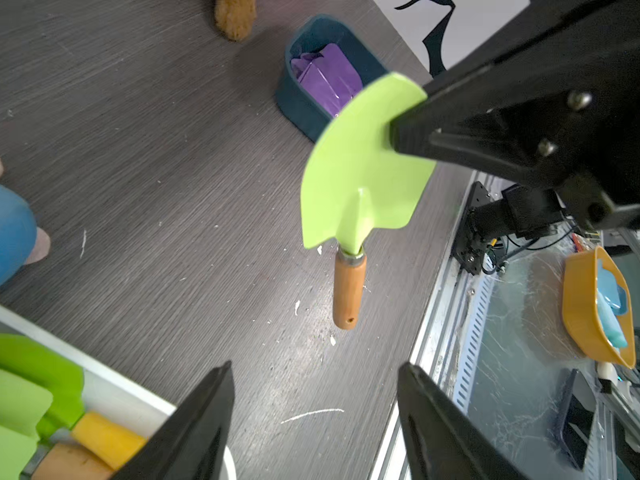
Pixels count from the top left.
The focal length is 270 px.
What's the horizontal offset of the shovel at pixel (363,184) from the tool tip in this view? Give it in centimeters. right: 2.6 centimeters
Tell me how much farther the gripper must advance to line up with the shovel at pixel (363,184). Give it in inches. 2.6 inches
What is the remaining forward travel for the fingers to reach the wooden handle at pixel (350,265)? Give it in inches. 3.1 inches
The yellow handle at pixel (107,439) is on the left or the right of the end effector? left
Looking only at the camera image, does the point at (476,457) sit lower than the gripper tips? yes
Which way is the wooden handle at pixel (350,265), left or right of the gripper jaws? right
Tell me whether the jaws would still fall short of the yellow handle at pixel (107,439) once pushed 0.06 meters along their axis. no
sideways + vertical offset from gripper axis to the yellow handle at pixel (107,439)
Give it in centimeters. left: 14.1 centimeters and down: 11.6 centimeters
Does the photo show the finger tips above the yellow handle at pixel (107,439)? yes
